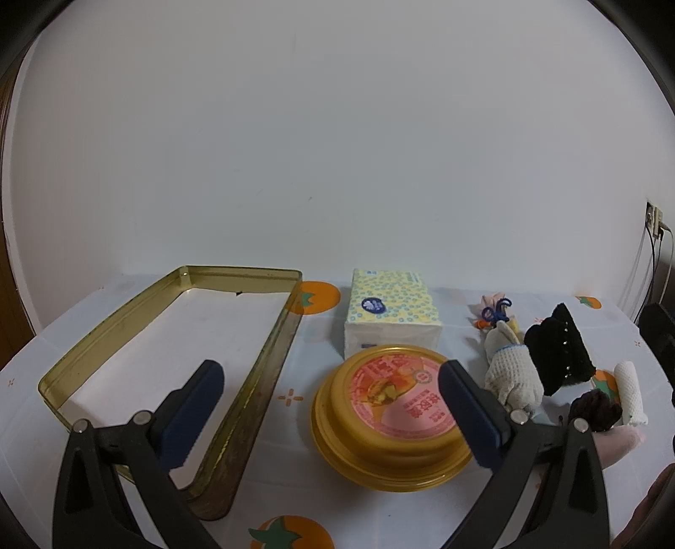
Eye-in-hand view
Depth-wise, the open rectangular tin at (x=168, y=359) exceeds point (x=247, y=431) by 7.7 cm.
Between the round gold tin at (x=390, y=416) and point (x=314, y=268), the one closer to the camera is the round gold tin at (x=390, y=416).
From where the picture was taken, point (x=446, y=237) is about 37.3 cm away.
From the round gold tin at (x=390, y=416) to point (x=215, y=119) it is 44.3 cm.
